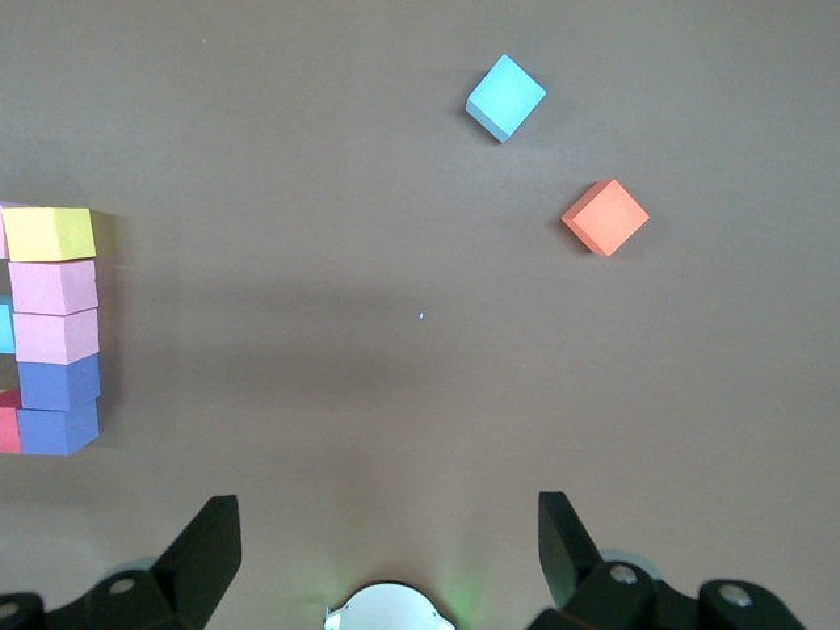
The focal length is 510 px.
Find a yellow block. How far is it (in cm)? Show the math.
Position in the image: (42, 235)
Edges: (48, 208), (48, 260)
Span in pixels = 260 - 208 = 52 px
Actual span: about 6.0 cm
Distance from the camera = focal length * actual span / span in pixels = 510 * 6.0 / 52 = 58.8 cm
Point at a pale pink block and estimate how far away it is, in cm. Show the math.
Position in the image: (62, 340)
Edges: (55, 316), (58, 363)
Span in pixels = sqrt((58 - 55)^2 + (363 - 316)^2) = 47 px
Actual span: about 5.8 cm
Distance from the camera = focal length * actual span / span in pixels = 510 * 5.8 / 47 = 62.9 cm
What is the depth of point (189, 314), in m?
0.654
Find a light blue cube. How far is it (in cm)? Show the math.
Position in the image: (505, 95)
Edges: (483, 80), (524, 117)
Span in pixels = sqrt((524 - 483)^2 + (117 - 80)^2) = 55 px
Actual span: about 5.8 cm
Distance from the camera = focal length * actual span / span in pixels = 510 * 5.8 / 55 = 53.8 cm
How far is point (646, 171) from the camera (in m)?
0.602
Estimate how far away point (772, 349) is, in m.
0.640
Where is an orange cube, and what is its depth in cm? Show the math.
Position in the image: (605, 217)
Edges: (582, 239), (629, 194)
Span in pixels = sqrt((629 - 582)^2 + (239 - 194)^2) = 65 px
Actual span: about 6.9 cm
Distance from the camera = focal length * actual span / span in pixels = 510 * 6.9 / 65 = 54.1 cm
